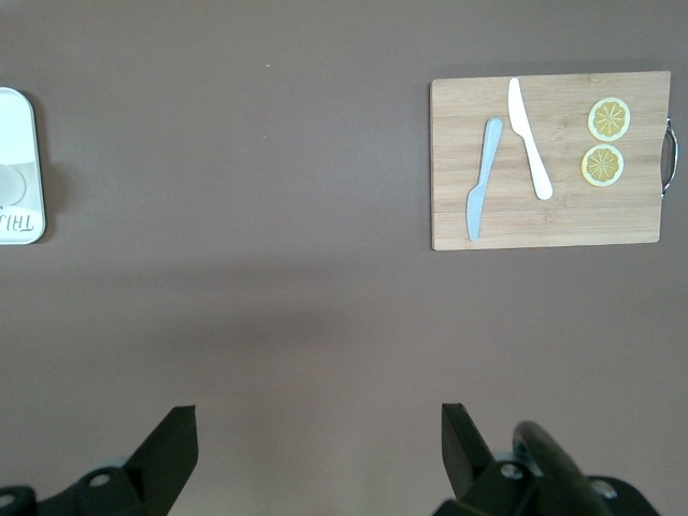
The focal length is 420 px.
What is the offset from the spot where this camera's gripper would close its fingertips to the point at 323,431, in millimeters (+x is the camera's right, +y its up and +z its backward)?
(-26, -212, -492)

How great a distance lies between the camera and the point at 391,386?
2.119 ft

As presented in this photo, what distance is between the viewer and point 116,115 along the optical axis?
0.59m

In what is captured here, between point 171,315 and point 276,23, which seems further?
point 171,315

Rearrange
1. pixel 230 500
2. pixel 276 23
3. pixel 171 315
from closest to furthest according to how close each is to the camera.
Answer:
pixel 276 23 < pixel 171 315 < pixel 230 500

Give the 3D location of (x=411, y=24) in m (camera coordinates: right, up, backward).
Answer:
(0.090, 0.328, -0.575)

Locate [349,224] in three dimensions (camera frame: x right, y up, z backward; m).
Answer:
(0.005, 0.052, -0.613)

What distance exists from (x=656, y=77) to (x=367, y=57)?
0.40m

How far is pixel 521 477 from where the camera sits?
0.11m

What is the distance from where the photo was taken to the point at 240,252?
0.62m

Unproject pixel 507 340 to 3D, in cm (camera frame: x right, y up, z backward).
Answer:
(24.8, -12.3, -63.6)

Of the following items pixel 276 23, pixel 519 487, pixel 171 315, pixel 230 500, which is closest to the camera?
pixel 519 487

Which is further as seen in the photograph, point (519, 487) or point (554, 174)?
point (554, 174)

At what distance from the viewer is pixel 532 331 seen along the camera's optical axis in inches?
24.94

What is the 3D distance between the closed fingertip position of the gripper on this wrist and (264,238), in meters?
0.47

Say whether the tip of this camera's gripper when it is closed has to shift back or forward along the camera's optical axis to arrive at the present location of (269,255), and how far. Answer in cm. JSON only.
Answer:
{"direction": "forward", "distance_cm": 45.5}

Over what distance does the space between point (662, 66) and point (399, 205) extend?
1.368ft

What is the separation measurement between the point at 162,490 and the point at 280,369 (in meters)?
0.53

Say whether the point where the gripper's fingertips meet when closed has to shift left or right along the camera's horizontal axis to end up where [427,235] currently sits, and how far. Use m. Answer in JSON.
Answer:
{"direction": "right", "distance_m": 0.130}

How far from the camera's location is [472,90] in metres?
0.57

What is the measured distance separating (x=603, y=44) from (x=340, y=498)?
78.9cm

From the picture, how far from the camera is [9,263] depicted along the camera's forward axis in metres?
0.62

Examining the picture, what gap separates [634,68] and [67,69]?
80.2cm

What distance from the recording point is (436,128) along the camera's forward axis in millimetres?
583

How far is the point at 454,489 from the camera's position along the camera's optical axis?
13.5 centimetres

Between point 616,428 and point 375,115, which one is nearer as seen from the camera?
point 375,115

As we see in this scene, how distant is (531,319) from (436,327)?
0.14 meters
